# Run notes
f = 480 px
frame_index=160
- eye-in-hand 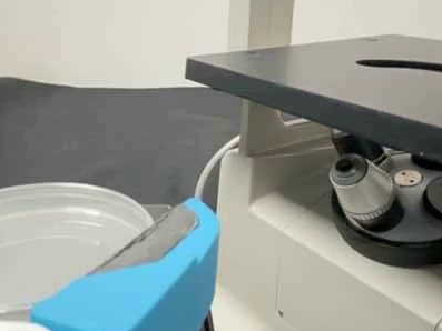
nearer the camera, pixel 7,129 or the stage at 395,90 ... the stage at 395,90
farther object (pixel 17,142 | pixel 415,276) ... pixel 17,142
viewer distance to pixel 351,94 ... 7.9 inches
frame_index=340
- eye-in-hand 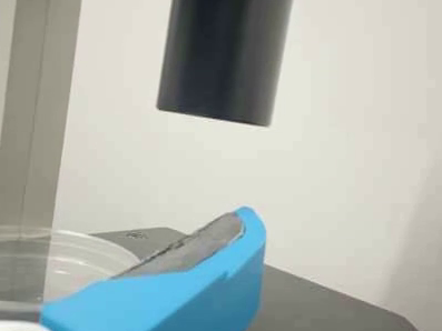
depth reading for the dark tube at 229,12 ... 6.4 inches
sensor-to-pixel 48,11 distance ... 11.0 inches
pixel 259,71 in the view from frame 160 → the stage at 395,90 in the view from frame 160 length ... 2.5 inches
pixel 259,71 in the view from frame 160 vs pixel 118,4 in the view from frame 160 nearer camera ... pixel 259,71 in the view from frame 160
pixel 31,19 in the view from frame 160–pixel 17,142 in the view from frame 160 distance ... 16.7 inches
